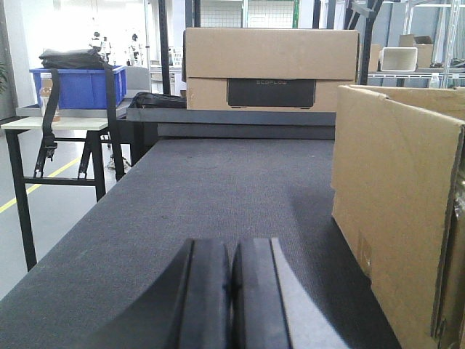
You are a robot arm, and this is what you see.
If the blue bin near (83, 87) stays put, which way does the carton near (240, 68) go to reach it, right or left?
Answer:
Left
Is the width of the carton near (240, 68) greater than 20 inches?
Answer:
No
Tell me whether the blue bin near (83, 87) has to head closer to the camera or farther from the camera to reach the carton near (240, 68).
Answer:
Closer
